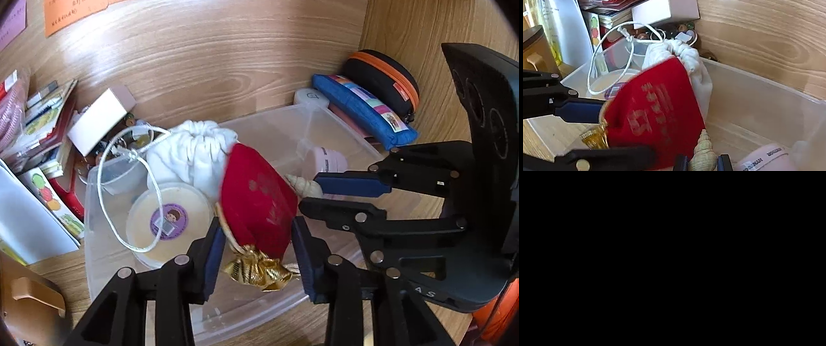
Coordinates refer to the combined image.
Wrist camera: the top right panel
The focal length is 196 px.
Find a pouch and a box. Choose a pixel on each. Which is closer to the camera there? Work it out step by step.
Pouch: at (656, 118), depth ≈ 11.9 cm
Box: at (814, 156), depth ≈ 14.7 cm
Compare the depths: 11.9 < 14.7
Closer: pouch
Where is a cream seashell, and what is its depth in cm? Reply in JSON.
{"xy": [701, 162], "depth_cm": 11.9}
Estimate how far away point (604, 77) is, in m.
0.182
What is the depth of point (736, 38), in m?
0.276
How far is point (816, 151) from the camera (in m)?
0.143
